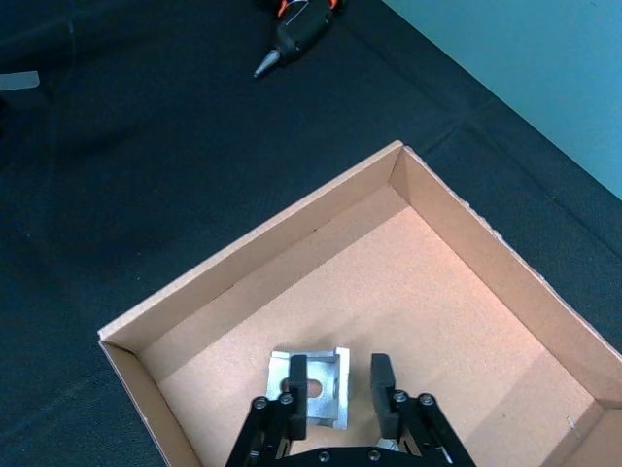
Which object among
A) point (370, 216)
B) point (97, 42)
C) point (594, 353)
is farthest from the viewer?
point (97, 42)

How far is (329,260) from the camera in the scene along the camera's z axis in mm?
244

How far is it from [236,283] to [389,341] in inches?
3.83

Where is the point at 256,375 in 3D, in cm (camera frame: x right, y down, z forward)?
(-3.0, 7.8, 21.2)

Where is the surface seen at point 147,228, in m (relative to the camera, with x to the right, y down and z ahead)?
(-0.106, -0.004, 0.247)

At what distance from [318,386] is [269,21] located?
0.993 feet

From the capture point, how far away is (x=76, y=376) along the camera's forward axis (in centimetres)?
20.8

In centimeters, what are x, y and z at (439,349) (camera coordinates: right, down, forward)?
(7.6, 6.8, 22.5)

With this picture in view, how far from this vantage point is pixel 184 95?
0.971ft

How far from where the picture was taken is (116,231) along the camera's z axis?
0.804ft

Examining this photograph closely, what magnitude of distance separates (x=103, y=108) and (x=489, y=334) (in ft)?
1.021

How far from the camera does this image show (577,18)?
0.249 metres

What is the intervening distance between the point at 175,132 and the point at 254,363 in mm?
175

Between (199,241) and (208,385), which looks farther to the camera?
(199,241)

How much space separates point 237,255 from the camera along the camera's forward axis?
0.679 ft

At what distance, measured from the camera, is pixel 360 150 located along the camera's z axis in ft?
0.937

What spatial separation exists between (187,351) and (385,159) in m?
0.164

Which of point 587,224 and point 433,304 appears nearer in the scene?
point 433,304

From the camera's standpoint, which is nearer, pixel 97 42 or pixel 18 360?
pixel 18 360

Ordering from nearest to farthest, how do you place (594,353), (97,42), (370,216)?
(594,353), (370,216), (97,42)

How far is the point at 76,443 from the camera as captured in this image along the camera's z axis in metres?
0.194

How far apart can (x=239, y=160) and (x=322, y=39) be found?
14.4cm

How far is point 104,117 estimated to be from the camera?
0.282 metres
